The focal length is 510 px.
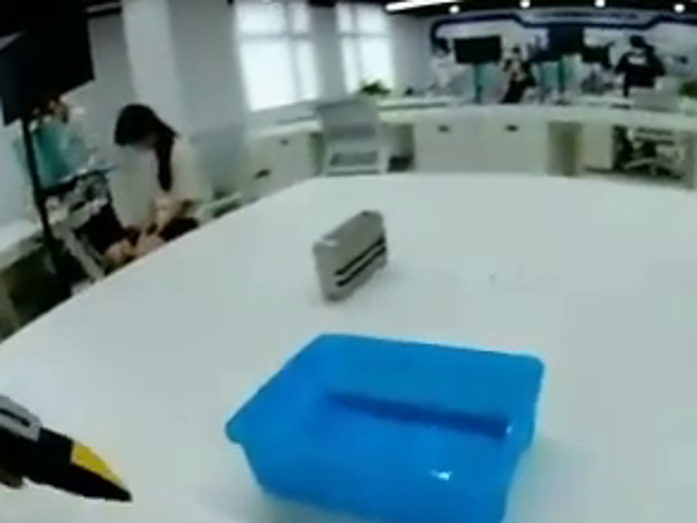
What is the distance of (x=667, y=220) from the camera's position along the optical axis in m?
0.684

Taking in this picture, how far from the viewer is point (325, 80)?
249.25 inches

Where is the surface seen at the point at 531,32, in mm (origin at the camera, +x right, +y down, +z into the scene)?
(1908, -2684, 5047)

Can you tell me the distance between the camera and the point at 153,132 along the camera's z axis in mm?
2146

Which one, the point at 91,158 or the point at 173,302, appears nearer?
the point at 173,302

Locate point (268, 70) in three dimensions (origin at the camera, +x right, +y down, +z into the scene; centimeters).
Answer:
(-97.8, -228.3, 566.3)

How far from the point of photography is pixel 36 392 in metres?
0.492

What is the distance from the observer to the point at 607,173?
4223 mm

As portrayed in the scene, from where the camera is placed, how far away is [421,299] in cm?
52.7

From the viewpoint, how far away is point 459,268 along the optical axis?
591mm

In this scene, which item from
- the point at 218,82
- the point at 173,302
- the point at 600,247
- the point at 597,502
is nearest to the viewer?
the point at 597,502

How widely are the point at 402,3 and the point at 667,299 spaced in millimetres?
6252

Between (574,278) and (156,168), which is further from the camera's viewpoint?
(156,168)

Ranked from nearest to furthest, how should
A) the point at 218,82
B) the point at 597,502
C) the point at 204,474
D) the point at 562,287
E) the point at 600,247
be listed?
the point at 597,502 → the point at 204,474 → the point at 562,287 → the point at 600,247 → the point at 218,82

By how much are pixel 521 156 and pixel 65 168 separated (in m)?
2.166

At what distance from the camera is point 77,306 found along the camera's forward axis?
74.8 centimetres

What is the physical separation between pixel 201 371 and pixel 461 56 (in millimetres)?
5648

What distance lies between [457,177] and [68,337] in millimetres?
830

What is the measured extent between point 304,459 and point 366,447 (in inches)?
2.91

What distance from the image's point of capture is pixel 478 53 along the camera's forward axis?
524.3 cm

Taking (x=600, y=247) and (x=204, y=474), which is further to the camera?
(x=600, y=247)

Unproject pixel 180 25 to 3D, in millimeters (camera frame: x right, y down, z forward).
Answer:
(-1412, -2000, 3714)

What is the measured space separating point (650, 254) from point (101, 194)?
2442 millimetres
